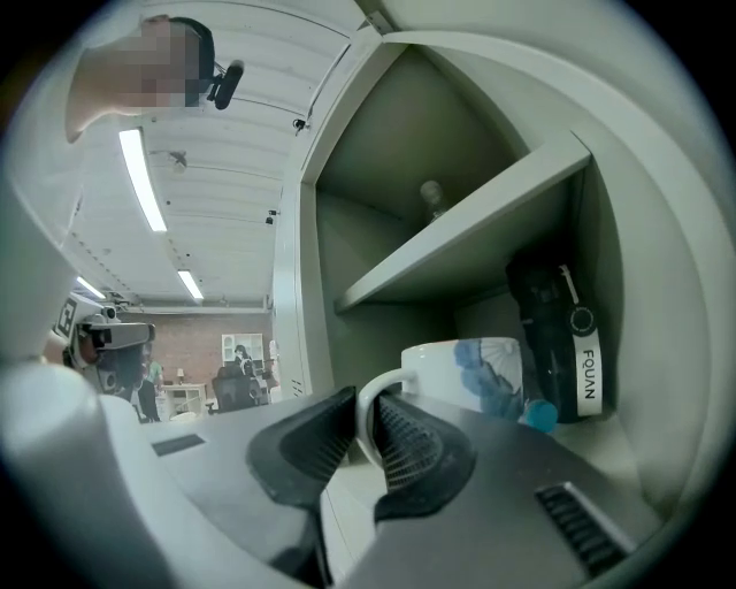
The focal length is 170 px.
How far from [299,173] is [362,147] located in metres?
0.131

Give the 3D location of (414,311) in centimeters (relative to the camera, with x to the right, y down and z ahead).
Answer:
(9.4, 2.5, 34.1)

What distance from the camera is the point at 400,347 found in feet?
0.960

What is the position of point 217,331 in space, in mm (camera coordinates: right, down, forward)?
(-3669, 814, 3437)

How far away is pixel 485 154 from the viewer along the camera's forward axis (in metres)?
0.250

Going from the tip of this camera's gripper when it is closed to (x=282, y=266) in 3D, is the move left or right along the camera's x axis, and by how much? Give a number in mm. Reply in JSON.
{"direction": "left", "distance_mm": 172}

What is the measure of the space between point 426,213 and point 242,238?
2.792 metres

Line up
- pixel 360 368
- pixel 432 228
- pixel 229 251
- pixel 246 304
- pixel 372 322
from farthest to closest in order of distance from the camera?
pixel 246 304 → pixel 229 251 → pixel 372 322 → pixel 360 368 → pixel 432 228

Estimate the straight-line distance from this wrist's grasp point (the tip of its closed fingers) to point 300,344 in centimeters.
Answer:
12.7

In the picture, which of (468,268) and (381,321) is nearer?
(468,268)

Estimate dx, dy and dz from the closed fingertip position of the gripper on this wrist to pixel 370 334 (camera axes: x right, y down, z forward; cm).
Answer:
(1.2, 0.2, 16.0)

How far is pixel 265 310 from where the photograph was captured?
4260mm

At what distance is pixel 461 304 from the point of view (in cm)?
41.1

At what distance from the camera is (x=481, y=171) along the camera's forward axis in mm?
294

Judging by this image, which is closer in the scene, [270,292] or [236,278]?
[236,278]

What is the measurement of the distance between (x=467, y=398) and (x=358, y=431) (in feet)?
0.229

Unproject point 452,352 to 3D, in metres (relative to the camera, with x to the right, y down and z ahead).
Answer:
(0.051, 0.032, 0.096)

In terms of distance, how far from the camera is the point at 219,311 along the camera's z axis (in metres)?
3.535

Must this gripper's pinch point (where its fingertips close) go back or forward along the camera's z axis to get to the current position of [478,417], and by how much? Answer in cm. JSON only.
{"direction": "back", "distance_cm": 4.6}

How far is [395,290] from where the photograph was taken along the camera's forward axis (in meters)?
0.222

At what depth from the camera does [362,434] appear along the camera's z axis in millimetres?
91

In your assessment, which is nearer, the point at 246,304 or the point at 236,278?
the point at 236,278

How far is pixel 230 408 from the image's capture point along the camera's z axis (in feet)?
5.246

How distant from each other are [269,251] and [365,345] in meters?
3.067

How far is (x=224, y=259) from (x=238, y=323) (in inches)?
79.62

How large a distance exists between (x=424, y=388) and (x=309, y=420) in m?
0.069

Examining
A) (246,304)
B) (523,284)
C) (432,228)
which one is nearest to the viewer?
(432,228)
